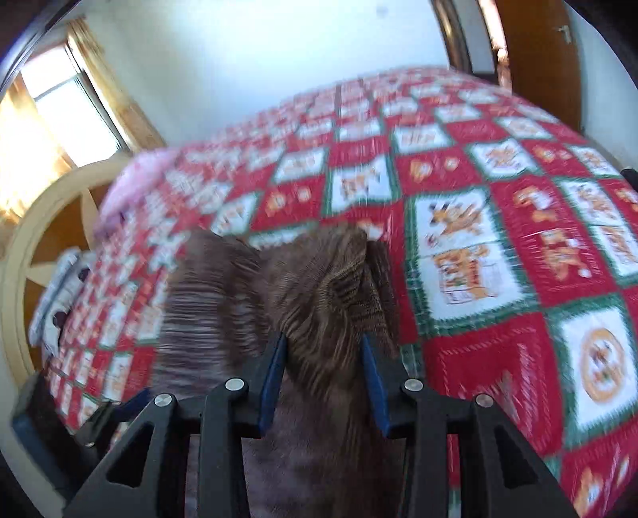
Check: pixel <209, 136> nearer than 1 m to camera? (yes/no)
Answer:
no
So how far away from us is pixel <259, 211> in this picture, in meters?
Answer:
Maybe 0.326 m.
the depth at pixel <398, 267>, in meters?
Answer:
Estimated at 0.192 m.
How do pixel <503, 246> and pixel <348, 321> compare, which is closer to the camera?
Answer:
It's pixel <348, 321>.
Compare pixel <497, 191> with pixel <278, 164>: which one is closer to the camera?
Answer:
Should be pixel <497, 191>.
